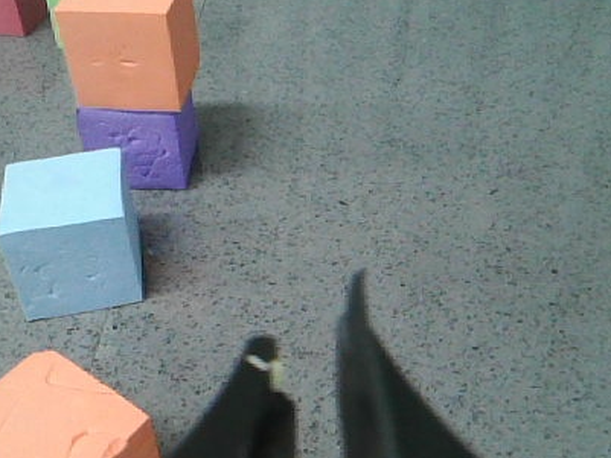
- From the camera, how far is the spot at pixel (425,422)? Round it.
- 9cm
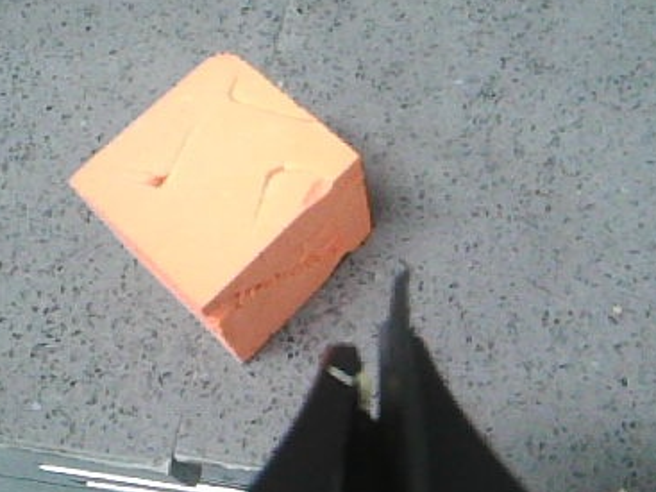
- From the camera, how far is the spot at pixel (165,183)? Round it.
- 25cm
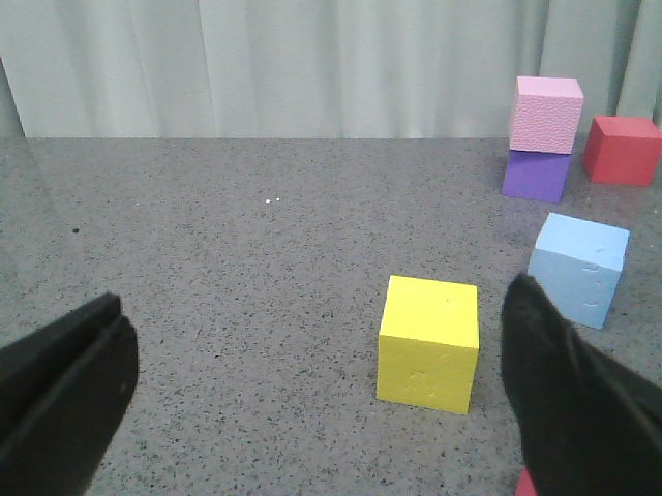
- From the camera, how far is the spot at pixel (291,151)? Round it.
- 69cm
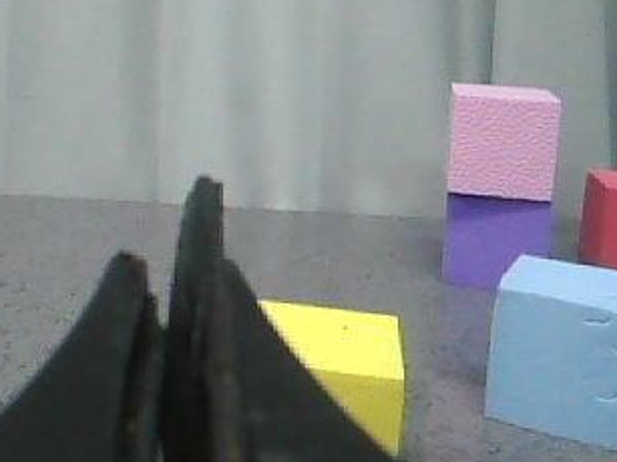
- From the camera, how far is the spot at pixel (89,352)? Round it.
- 10cm
